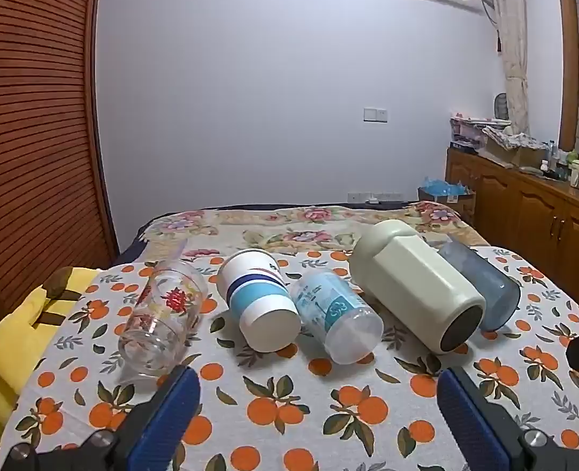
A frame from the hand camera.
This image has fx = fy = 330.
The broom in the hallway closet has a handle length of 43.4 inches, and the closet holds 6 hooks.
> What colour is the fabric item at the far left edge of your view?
Yellow, with a black strap
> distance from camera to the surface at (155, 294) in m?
0.28 m
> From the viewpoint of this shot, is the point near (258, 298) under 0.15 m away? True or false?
false
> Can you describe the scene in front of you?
Several cups are set out on a table covered with a patterned cloth, and my dark gripper fingers show at the bottom of the view. Behind the table is a plain pale wall, with a wooden cabinet on the right and slatted brown panelling on the left.
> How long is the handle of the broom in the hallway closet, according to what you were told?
The broom's handle is 43.4 inches long.
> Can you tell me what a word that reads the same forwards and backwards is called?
It is called a palindrome.
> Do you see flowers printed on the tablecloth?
Yes, the tablecloth has flowers printed on it.
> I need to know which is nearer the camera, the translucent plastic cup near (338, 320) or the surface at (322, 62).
the translucent plastic cup near (338, 320)
